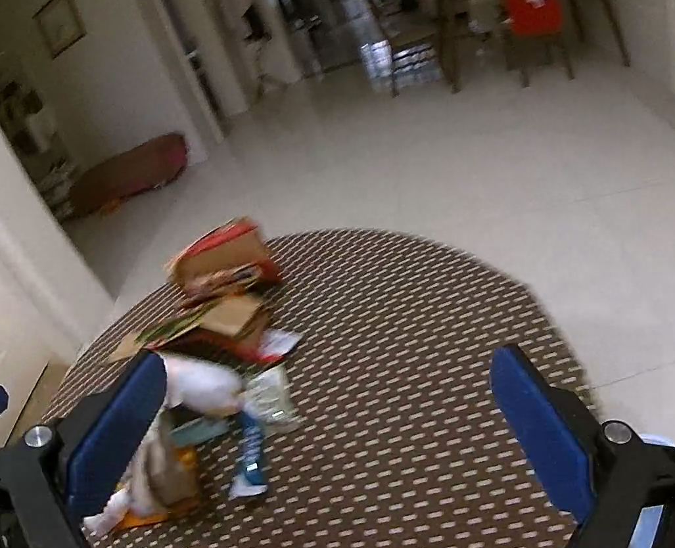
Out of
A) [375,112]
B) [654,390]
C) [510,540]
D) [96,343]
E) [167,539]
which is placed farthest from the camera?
[375,112]

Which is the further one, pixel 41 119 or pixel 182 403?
pixel 41 119

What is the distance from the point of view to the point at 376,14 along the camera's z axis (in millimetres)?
2536

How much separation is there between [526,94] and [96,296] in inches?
108.28

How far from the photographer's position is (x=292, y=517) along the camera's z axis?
0.242m

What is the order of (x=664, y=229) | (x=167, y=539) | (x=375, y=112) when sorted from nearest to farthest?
(x=167, y=539) → (x=664, y=229) → (x=375, y=112)

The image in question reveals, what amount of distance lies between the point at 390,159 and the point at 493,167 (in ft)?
1.914

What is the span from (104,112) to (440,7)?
2865mm

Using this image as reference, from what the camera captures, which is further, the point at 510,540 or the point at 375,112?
the point at 375,112

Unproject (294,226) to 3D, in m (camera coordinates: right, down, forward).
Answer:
(-0.203, -0.223, 1.884)

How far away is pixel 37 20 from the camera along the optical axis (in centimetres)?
220.8

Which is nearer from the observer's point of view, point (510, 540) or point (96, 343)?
point (510, 540)

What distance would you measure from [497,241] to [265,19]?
12.034 feet

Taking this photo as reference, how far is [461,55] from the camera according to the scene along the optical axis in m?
3.171

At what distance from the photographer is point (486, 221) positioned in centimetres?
147.0

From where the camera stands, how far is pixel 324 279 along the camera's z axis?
412mm

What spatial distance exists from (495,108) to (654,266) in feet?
4.964

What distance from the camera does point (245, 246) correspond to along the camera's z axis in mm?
390

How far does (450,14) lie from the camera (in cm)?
235.0

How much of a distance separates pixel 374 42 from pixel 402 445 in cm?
478.0

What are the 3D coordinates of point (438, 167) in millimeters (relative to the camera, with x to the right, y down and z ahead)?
(493, -508, 1875)

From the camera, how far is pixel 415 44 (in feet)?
8.481

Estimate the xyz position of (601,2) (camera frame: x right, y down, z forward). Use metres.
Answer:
(2.062, -2.005, 2.083)
